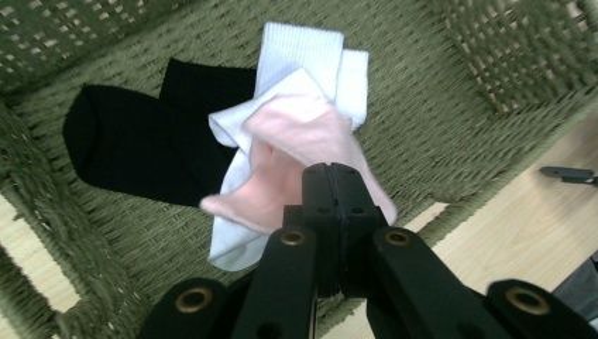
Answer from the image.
Question: Give me the range from the camera to the point at <411, 37>.
A. 0.932 m
B. 0.303 m
C. 0.531 m
Answer: B. 0.303 m

Question: Which is closest to the camera between the point at <61, 47> and the point at <382, 314>?
A. the point at <61, 47>
B. the point at <382, 314>
Answer: B. the point at <382, 314>

Question: Estimate how far from the lens the black sock located at <133, 141> is.
A. 0.241 m
B. 0.612 m
C. 0.384 m
Answer: A. 0.241 m

